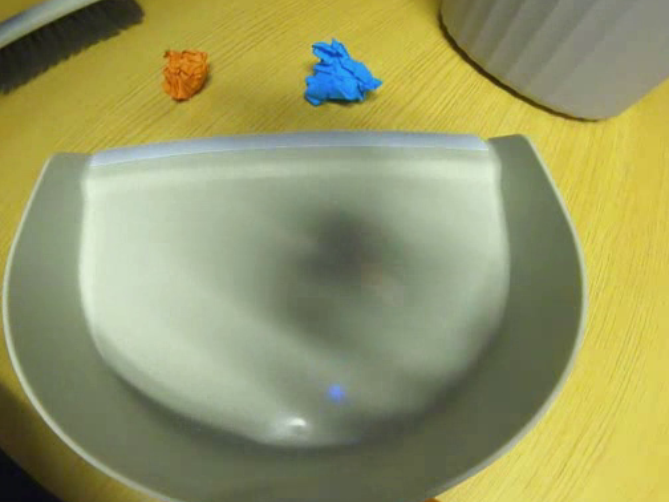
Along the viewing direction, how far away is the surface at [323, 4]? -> 30.3 cm
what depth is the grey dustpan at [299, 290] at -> 16.3 cm
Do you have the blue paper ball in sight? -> yes
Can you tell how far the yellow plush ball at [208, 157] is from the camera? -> I can't find the yellow plush ball in this picture.
